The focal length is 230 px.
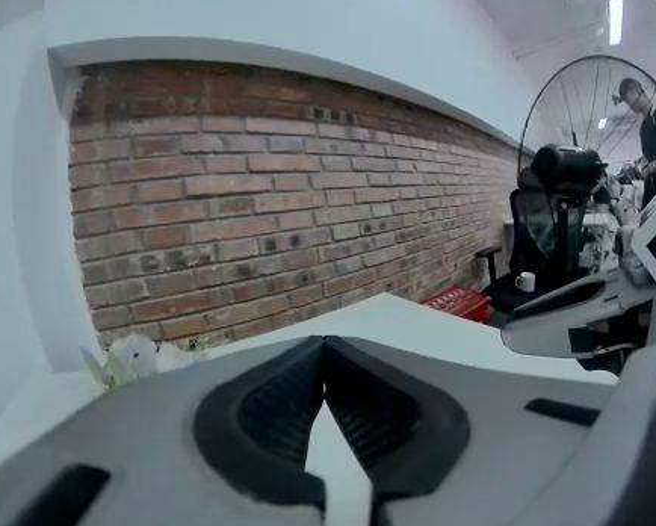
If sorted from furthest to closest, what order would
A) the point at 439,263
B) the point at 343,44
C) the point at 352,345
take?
the point at 439,263, the point at 343,44, the point at 352,345

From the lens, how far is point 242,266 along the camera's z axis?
2.004ft

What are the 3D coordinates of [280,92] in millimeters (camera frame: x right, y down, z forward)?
(-149, -528, 581)

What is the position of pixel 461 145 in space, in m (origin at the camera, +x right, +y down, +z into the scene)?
(0.830, -0.690, 1.162)

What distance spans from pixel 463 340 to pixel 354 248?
1.657 feet

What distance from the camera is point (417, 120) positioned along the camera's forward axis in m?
0.928

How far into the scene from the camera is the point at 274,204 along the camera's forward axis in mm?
633

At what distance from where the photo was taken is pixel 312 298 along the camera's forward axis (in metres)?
0.739

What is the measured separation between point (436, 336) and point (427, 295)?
75.3 centimetres

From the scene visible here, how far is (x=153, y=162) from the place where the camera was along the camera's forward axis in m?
0.446

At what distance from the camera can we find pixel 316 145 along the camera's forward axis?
67.5 cm

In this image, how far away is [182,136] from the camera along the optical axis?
1.540ft

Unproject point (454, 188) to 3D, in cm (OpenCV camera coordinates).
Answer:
(71.0, -39.9, 113.4)

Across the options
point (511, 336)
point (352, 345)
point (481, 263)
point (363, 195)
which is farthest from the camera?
point (481, 263)

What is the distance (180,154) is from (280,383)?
62.3 cm

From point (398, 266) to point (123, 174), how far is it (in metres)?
0.978

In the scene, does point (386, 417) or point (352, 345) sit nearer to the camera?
point (386, 417)

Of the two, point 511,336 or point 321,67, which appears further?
point 321,67

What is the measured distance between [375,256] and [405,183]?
354 millimetres

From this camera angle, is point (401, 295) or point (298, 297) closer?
point (298, 297)

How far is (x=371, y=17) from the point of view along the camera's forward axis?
0.533m

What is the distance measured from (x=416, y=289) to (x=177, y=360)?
3.261 feet

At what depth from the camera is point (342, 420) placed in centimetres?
9.8
